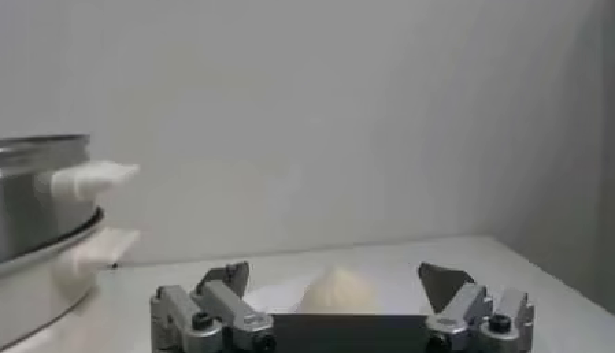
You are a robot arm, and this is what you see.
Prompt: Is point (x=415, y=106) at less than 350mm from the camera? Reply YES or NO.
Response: NO

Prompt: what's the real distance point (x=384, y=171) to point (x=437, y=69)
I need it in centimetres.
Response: 17.6cm

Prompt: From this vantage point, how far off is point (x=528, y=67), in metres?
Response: 0.688m

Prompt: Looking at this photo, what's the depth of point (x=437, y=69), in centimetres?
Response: 67.6cm

